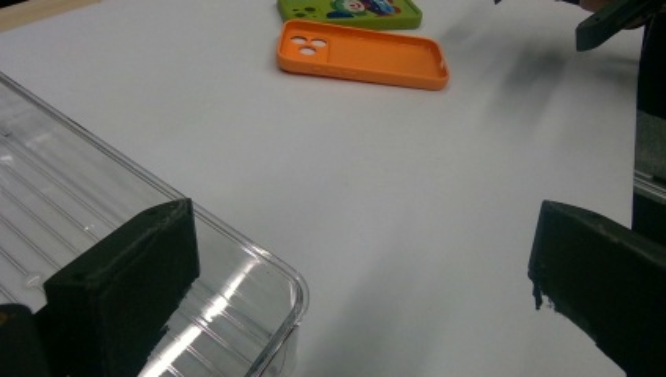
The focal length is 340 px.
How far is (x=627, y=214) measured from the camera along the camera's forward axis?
0.236 metres

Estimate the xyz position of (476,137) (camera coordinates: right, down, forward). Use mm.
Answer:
(113, -41, 269)

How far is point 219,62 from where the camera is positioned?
0.297 m

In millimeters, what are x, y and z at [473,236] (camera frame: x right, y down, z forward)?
(86, 29, 209)

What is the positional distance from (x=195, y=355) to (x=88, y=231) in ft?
0.310

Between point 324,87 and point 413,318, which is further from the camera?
point 324,87

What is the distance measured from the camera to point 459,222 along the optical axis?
215mm

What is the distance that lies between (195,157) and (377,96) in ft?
0.507

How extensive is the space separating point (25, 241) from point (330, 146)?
7.20 inches

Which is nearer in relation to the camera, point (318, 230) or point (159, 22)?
point (318, 230)

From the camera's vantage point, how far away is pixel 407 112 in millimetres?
279

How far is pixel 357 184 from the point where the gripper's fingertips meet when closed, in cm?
11.3

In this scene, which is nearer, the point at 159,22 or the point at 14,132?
the point at 14,132

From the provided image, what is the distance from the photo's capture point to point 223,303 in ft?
0.554

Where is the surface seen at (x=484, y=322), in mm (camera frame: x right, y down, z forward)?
(79, 70, 177)

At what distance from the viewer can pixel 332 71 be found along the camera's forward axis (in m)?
0.292

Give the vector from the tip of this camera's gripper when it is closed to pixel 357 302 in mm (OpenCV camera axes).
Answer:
(3, 51, 63)

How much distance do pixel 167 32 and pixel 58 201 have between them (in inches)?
7.84

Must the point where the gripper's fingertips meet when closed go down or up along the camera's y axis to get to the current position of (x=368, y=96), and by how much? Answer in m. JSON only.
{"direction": "up", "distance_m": 0.085}

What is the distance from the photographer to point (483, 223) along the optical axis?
21.6 centimetres

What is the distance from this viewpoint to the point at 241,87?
278mm

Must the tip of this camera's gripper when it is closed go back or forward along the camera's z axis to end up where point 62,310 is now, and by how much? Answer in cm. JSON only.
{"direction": "back", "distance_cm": 6.1}

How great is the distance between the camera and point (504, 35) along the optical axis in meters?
0.385

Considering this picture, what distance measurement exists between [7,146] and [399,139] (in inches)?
10.31

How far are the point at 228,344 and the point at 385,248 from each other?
0.096 meters

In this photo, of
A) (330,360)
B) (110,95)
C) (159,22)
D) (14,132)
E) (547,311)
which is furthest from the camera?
(159,22)

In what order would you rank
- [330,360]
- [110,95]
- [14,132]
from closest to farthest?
[330,360], [14,132], [110,95]
